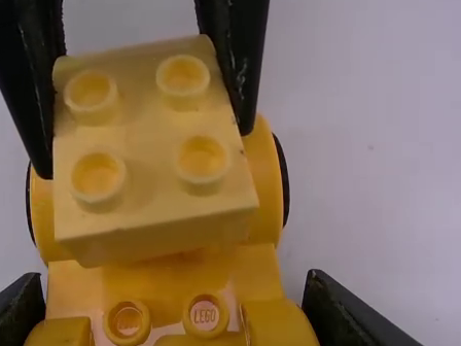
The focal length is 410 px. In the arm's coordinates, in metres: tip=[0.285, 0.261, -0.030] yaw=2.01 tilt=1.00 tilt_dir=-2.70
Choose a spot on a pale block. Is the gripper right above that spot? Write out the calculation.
Pale block: pixel (151, 143)
Where the gripper would land: (176, 295)
Error right in the picture ≈ -0.004 m
Error up in the picture ≈ 0.020 m
Picture right, in the arm's axes = (cos(yaw), sin(yaw)) = (cos(2.01), sin(2.01)) = (-0.425, 0.905)
Picture up, in the arm's axes = (-sin(yaw), cos(yaw)) = (-0.905, -0.425)
Move = error right · picture right + error up · picture up = -0.004 · (-0.425, 0.905) + 0.020 · (-0.905, -0.425) = (-0.016, -0.012) m
Goal = tip + move = (0.285, 0.261) + (-0.016, -0.012) = (0.269, 0.249) m
Distance to move = √((-0.016)² + (-0.012)²) = 0.02000 m
Lined up (within 0.02 m)? 0.02000 ≥ 0.02, so no
